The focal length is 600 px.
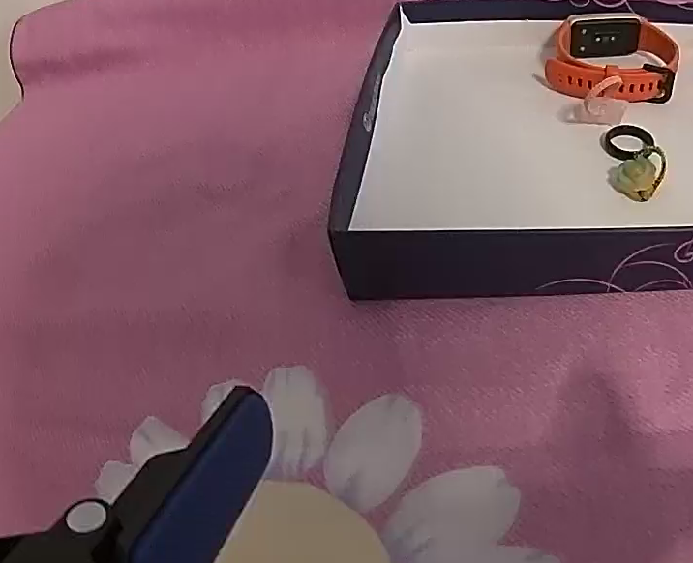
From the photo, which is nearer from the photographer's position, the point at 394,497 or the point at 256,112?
the point at 394,497

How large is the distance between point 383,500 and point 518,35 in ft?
0.839

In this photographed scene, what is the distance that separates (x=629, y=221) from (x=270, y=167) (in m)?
0.159

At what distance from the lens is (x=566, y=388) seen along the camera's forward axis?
0.167m

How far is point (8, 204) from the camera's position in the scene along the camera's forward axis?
294mm

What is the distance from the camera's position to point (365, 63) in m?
0.331

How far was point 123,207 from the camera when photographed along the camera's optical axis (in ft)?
0.891

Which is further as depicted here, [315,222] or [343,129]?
[343,129]

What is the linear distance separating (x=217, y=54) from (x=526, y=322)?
0.986ft

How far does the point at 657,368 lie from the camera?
0.163 metres

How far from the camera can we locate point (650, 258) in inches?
6.67

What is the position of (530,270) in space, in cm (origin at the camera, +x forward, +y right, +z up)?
(18.2, 5.8, 0.3)

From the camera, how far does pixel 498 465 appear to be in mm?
156

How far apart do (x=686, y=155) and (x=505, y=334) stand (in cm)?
12.4

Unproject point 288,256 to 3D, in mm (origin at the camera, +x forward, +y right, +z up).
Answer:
(228, -22, 9)

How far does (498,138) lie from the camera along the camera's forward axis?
249 mm

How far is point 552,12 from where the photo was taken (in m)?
0.287

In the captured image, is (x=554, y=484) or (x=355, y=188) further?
(x=355, y=188)

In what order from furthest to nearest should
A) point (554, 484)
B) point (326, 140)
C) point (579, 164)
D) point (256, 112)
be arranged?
point (256, 112) → point (326, 140) → point (579, 164) → point (554, 484)

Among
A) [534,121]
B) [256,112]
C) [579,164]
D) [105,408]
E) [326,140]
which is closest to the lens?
[105,408]

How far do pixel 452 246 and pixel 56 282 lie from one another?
175 mm

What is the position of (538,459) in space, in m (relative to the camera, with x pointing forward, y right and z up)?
(0.154, 0.051, -0.051)

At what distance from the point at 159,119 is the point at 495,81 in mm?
192
